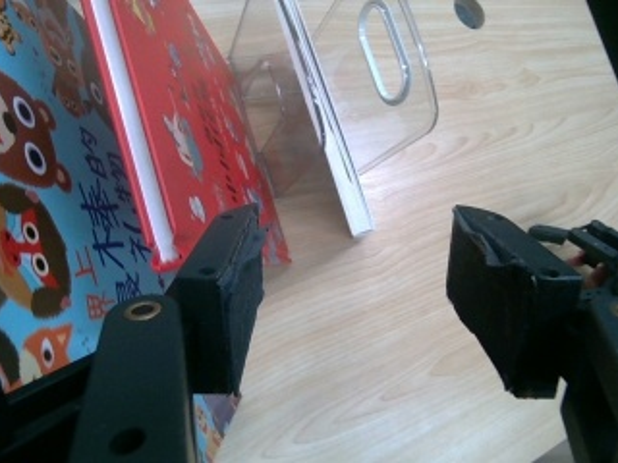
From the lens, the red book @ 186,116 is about 17.6 cm away.
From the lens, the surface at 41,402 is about 6.4 cm away.
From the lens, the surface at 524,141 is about 52.2 cm away.
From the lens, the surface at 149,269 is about 22.8 cm away.
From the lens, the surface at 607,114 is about 59.6 cm away.
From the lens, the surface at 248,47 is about 37.6 cm away.
